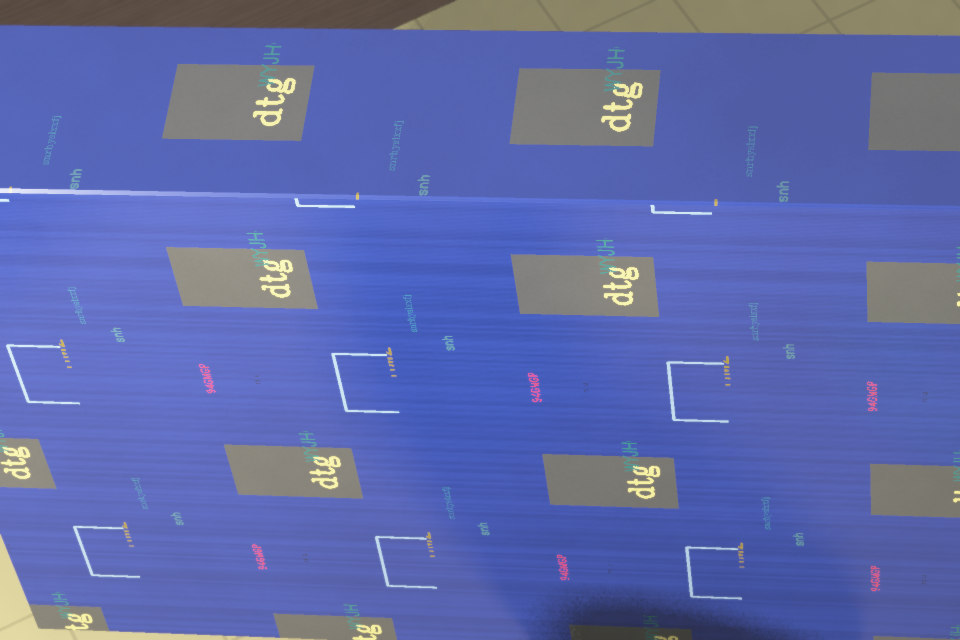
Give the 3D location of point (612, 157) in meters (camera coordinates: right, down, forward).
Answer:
(0.033, -0.040, 0.811)

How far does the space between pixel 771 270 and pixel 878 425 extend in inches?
2.78

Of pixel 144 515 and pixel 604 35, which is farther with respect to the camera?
pixel 144 515

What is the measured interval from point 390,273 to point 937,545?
0.181m

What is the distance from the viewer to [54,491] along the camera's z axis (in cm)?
93.5

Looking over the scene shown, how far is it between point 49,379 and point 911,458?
0.232 meters

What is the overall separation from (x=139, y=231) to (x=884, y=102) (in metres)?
0.189

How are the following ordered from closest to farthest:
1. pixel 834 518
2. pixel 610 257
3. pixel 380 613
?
pixel 610 257
pixel 834 518
pixel 380 613

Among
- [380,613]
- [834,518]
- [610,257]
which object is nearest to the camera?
[610,257]

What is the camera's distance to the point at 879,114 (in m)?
0.810

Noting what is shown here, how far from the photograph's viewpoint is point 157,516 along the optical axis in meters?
0.940

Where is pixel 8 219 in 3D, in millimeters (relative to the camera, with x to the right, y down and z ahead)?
(-119, -25, 834)

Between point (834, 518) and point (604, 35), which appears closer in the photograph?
point (604, 35)

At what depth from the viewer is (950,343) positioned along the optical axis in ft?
2.735

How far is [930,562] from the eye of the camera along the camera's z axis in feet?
3.006

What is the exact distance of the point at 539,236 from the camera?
81.6 cm

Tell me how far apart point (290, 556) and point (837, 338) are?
194 millimetres

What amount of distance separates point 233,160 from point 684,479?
0.161 metres

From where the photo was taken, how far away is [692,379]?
858mm

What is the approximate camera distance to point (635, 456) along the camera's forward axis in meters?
0.890

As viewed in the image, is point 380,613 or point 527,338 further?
point 380,613

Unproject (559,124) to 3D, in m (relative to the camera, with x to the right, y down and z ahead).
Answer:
(0.020, -0.048, 0.819)

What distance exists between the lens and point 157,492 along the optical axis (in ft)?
3.050
